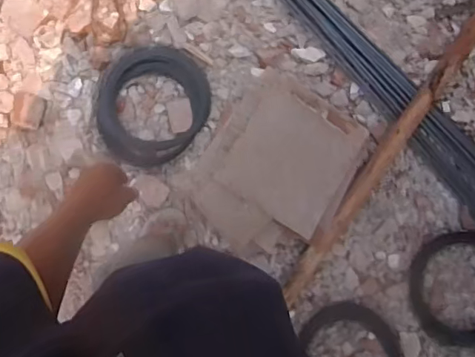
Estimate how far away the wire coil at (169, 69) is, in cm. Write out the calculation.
Edge pixels: (153, 44), (153, 168)
Physical span ≈ 37.1 cm
Apparent span = 168 - 44 = 124 px
Focal length ≈ 490 px
Depth = focal length · physical span / apparent span = 490 · 37.1 / 124 = 146.6 cm
